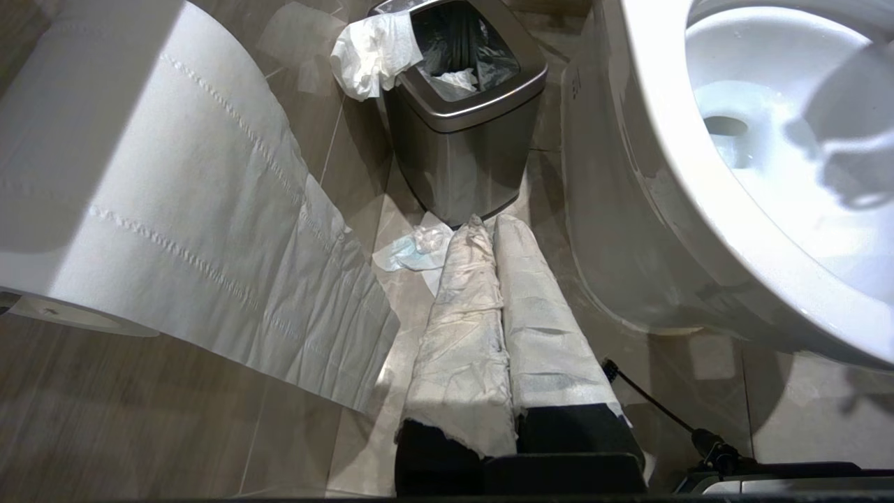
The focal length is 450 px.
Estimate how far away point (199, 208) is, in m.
0.149
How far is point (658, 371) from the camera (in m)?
0.715
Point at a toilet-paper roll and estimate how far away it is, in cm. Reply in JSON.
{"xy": [175, 231], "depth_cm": 14.0}
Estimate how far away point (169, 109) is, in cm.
13.7
